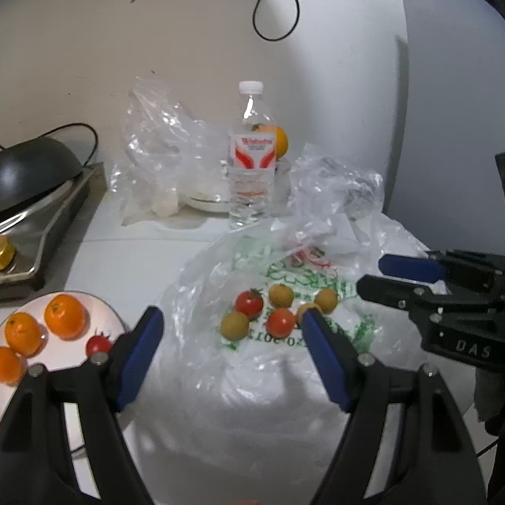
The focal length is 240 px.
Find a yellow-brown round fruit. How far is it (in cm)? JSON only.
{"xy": [281, 295], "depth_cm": 23.4}
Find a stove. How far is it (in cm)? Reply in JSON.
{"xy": [35, 228], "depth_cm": 22.9}
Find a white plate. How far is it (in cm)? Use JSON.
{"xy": [56, 355], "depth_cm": 16.8}
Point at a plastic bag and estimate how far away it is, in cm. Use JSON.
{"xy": [175, 155], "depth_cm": 29.2}
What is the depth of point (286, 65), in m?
0.489
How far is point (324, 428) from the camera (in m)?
0.134
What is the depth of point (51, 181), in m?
0.318
